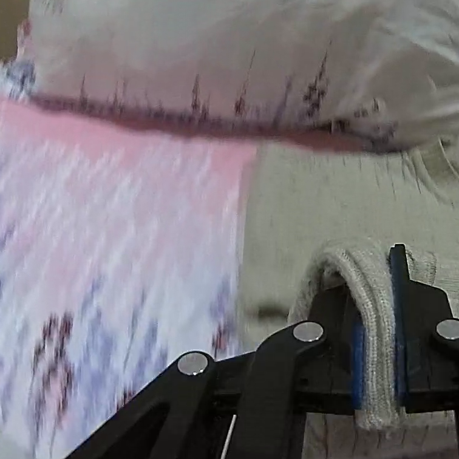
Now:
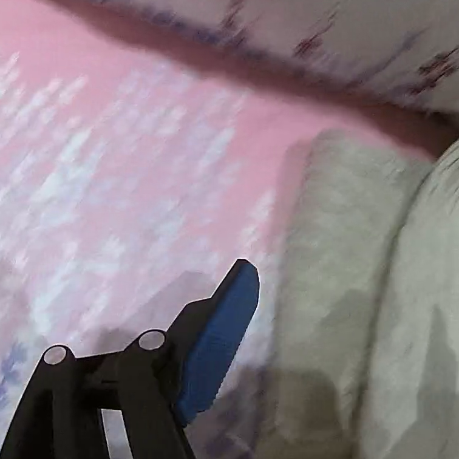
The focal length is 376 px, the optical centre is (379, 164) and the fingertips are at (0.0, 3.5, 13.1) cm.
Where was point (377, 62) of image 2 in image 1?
[279, 102]
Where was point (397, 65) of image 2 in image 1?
[291, 101]
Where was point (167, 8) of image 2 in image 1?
[160, 106]
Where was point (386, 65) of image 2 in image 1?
[285, 103]
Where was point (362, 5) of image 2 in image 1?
[256, 73]
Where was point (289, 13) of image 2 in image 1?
[222, 90]
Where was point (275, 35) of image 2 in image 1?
[221, 105]
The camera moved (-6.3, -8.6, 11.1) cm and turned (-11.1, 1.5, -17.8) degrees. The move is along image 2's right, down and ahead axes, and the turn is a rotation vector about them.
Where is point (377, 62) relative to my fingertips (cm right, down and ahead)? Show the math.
In image 1: (279, 102)
Lens distortion: small
Corrected for the turn = (279, 102) rotated by (11.1, -1.5, 17.8) degrees = (299, -8)
Shift in x = 299 - 377 = -78 px
Pixels from centre = 299 - 379 = -80 px
Depth = (focal length * move right - pixels from centre * move ahead) / shift = (376 * (-6.3) - (-80) * 11.1) / (-78) = (-2368.8 - (-888)) / (-78) = -1480.8 / (-78) = 19.0 cm
Right of the camera = (x - centre x) * depth / focal length = (377 - 379) * 19.0 / 376 = -0.1 cm
Down from the camera = (y - centre y) * depth / focal length = (62 - 164) * 19.0 / 376 = -5.2 cm
Offset = (right, down, depth) - fingertips = (-0.1, -5.2, 19.0) - (0.0, 3.5, 13.1) = (-0.1, -8.7, 5.9) cm
Is that point where the fingertips would close? no
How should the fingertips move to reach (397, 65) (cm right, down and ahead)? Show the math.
In image 1: (291, 101)
Lens distortion: small
Corrected for the turn = (291, 101) rotated by (11.1, -1.5, 17.8) degrees = (312, -5)
Shift in x = 312 - 397 = -85 px
Pixels from centre = 312 - 379 = -67 px
Depth = (focal length * move right - pixels from centre * move ahead) / shift = (376 * (-6.3) - (-67) * 11.1) / (-85) = (-2368.8 - (-743.7)) / (-85) = -1625.1 / (-85) = 19.1 cm
Right of the camera = (x - centre x) * depth / focal length = (397 - 379) * 19.1 / 376 = 0.9 cm
Down from the camera = (y - centre y) * depth / focal length = (65 - 164) * 19.1 / 376 = -5.0 cm
Offset = (right, down, depth) - fingertips = (0.9, -5.0, 19.1) - (0.0, 3.5, 13.1) = (0.9, -8.5, 6.0) cm
Is that point where the fingertips would close? no
